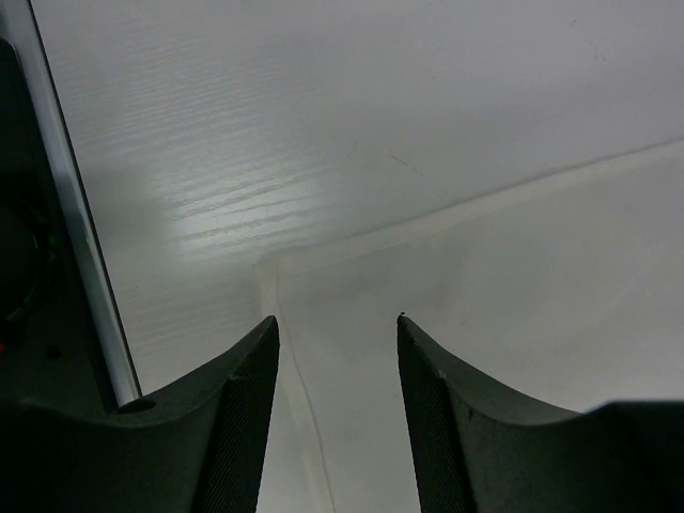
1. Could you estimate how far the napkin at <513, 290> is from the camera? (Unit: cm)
22.2cm
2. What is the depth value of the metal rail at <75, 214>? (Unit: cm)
20.0cm
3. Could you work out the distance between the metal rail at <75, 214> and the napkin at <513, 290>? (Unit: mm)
225mm
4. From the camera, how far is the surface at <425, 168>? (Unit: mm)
218mm
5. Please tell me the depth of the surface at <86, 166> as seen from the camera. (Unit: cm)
20.1cm
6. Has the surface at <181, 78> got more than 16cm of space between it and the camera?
Yes
